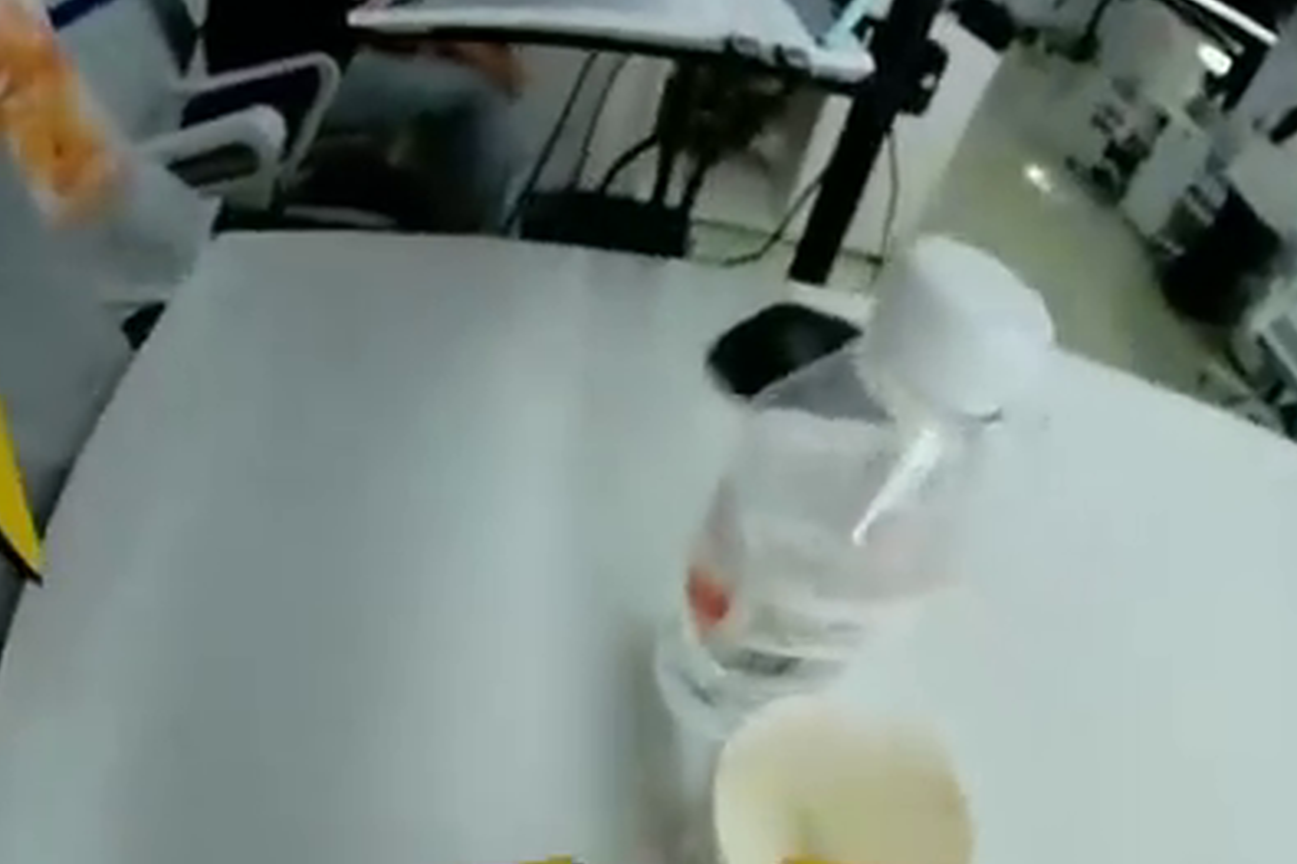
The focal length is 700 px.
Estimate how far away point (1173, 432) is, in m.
0.436
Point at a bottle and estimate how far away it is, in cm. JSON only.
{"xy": [838, 517], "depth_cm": 13.6}
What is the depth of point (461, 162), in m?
1.223
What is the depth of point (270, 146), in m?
0.799
